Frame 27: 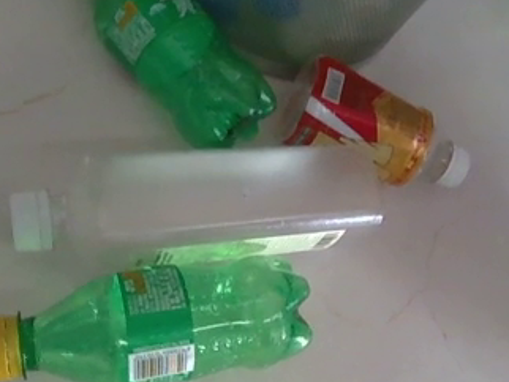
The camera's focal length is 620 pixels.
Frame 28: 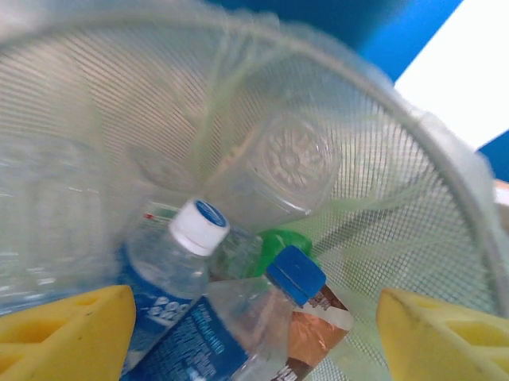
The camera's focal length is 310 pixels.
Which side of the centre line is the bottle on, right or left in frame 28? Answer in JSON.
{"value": "left"}
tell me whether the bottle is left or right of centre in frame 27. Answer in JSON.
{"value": "left"}
